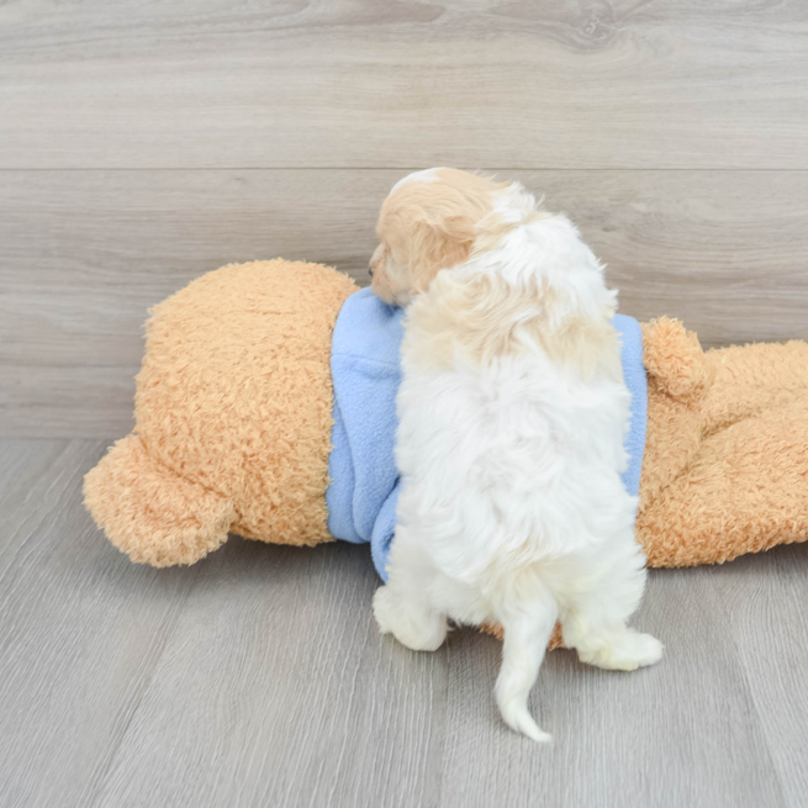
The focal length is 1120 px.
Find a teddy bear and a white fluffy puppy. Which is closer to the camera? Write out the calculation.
Teddy bear: pixel (695, 444), depth ≈ 65.0 cm
White fluffy puppy: pixel (508, 436), depth ≈ 51.3 cm
Depths: 51.3 < 65.0
Closer to the camera: white fluffy puppy
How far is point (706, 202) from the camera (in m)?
0.698
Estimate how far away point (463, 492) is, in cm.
51.3
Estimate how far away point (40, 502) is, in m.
0.703
